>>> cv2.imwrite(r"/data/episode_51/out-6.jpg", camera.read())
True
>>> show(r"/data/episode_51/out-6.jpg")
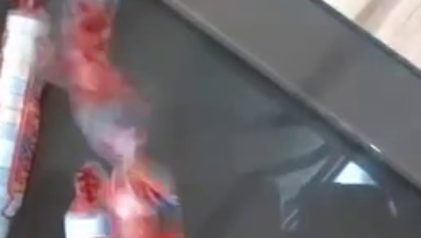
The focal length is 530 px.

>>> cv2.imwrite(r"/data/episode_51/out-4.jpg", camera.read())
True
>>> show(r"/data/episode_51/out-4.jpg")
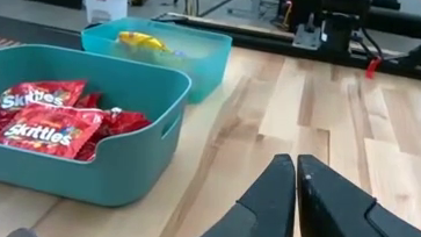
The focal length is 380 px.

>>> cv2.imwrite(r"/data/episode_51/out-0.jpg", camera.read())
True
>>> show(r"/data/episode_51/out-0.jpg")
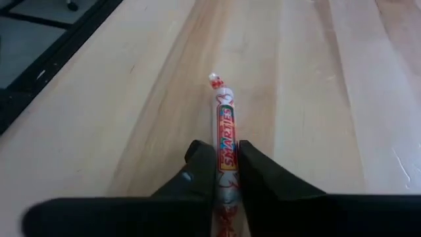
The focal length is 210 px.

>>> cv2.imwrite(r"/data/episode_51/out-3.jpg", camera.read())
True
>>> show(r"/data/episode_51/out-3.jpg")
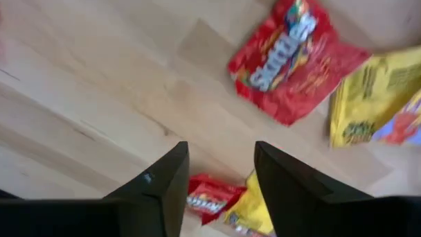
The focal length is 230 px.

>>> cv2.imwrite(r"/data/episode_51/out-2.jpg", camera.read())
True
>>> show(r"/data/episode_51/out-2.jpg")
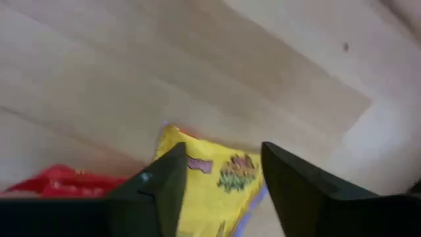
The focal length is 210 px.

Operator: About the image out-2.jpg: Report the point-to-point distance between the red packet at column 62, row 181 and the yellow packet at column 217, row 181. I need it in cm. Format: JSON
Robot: {"value_cm": 7.7}
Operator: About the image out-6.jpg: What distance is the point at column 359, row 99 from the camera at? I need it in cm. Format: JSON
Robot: {"value_cm": 15.5}
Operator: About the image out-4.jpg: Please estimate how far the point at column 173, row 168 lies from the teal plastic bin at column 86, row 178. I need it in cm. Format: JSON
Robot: {"value_cm": 9.9}
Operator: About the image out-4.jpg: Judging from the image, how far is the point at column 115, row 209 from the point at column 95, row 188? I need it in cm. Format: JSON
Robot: {"value_cm": 3.0}
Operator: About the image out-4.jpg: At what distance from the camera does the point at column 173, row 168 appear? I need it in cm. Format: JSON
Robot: {"value_cm": 38.3}
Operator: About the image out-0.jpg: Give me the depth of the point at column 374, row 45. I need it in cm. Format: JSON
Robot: {"value_cm": 12.5}
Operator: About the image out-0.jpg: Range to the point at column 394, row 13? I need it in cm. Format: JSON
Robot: {"value_cm": 14.2}
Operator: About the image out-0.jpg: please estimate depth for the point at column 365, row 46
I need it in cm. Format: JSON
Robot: {"value_cm": 12.4}
